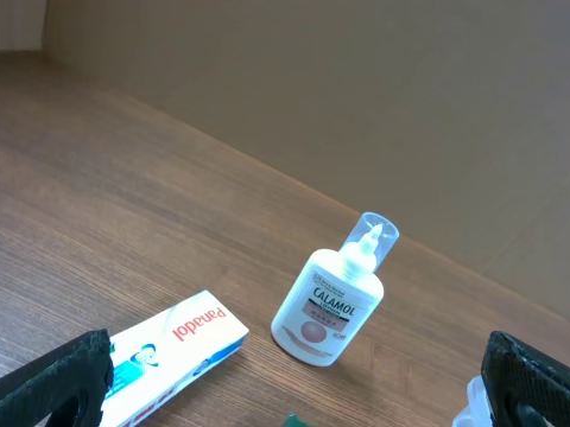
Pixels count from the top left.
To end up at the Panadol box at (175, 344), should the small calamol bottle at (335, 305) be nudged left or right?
left
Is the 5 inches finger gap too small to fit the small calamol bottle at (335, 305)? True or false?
false
